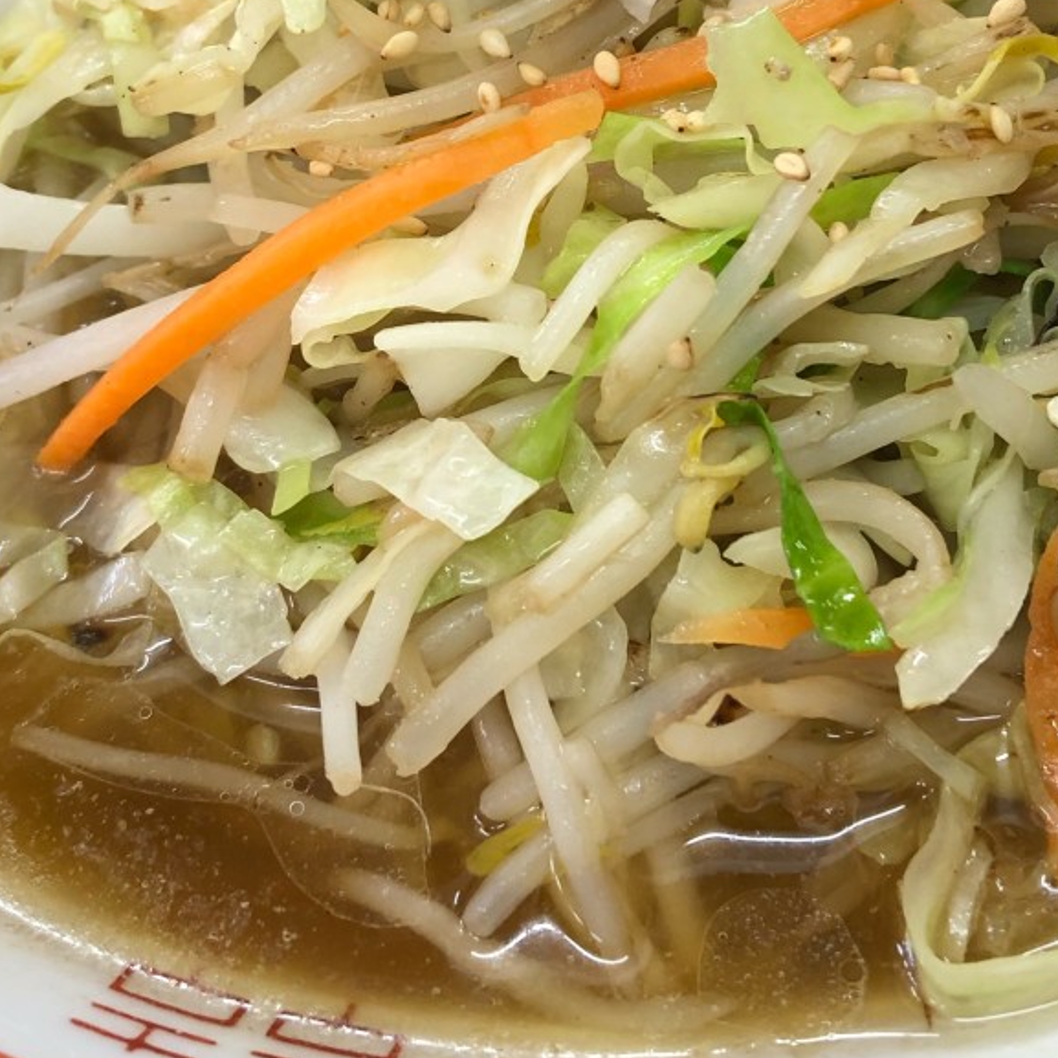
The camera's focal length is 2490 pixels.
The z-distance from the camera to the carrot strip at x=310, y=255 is 0.248 m.
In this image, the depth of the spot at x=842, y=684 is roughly 0.245 m.
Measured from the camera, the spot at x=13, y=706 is 0.262 m away.
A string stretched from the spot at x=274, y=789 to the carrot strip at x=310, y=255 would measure 0.055 m.
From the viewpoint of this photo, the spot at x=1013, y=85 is 0.250 m away.
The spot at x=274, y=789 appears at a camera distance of 0.255 m.
